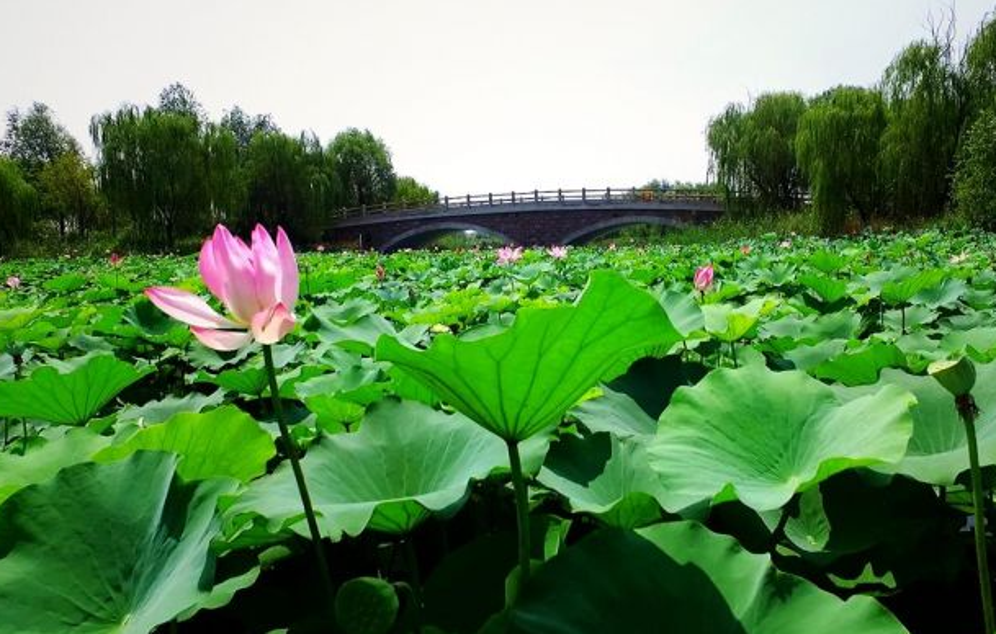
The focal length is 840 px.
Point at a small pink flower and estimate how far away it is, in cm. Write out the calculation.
Pixel: (239, 291)
Opposite edges: (174, 317), (296, 262)
Apparent span = sqrt((296 - 174)^2 + (317 - 262)^2) = 134 px
Actual span ≈ 20.0 cm
Depth = focal length * actual span / apparent span = 840 * 20.0 / 134 = 125.4 cm
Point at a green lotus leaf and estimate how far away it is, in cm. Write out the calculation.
Pixel: (540, 357)
Opposite edges: (429, 386), (668, 317)
Apparent span = sqrt((668 - 429)^2 + (386 - 317)^2) = 249 px
Actual span ≈ 35.6 cm
Depth = focal length * actual span / apparent span = 840 * 35.6 / 249 = 120.1 cm
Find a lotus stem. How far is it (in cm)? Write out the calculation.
Pixel: (296, 473)
Opposite edges: (264, 345), (329, 603)
Apparent span = sqrt((329 - 264)^2 + (603 - 345)^2) = 266 px
Actual span ≈ 38.6 cm
Depth = focal length * actual span / apparent span = 840 * 38.6 / 266 = 121.9 cm
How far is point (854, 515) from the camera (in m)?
1.264
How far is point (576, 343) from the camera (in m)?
1.210
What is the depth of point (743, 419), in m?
1.299
